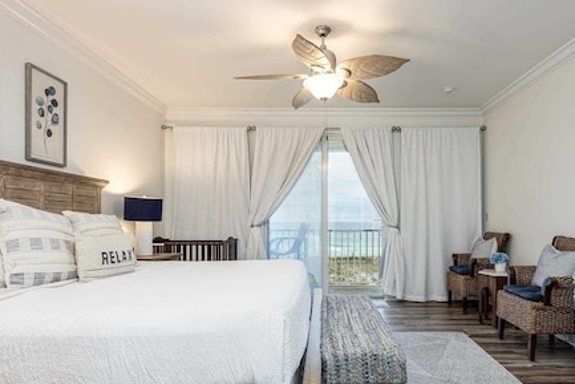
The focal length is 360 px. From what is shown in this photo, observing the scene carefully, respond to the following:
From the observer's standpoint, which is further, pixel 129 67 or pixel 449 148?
pixel 449 148

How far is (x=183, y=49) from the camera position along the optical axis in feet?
11.7

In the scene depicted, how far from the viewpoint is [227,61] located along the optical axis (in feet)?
12.3

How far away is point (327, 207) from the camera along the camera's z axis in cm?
518

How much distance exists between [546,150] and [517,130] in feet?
2.25

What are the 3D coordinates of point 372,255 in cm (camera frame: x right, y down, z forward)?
(145, 108, 584)

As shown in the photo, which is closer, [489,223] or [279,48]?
[279,48]

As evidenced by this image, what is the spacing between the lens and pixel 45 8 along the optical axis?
9.89 ft

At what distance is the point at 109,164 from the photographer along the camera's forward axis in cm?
402

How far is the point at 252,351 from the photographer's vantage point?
136 cm

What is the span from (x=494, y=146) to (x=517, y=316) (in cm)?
265

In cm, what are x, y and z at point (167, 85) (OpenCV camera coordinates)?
(-137, -123, 451)

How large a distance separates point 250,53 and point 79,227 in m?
2.11

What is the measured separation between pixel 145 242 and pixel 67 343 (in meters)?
2.80

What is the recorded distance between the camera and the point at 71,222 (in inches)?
105

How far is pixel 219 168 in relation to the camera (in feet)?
17.2

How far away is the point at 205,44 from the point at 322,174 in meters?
2.42

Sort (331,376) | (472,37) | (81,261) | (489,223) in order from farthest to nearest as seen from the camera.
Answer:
1. (489,223)
2. (472,37)
3. (81,261)
4. (331,376)

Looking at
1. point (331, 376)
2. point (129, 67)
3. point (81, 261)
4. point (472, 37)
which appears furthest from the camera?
point (129, 67)

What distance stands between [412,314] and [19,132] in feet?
13.6

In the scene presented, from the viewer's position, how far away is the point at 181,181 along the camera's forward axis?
528 cm

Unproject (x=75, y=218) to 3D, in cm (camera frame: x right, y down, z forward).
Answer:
(-146, 20, 269)

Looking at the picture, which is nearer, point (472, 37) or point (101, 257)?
point (101, 257)
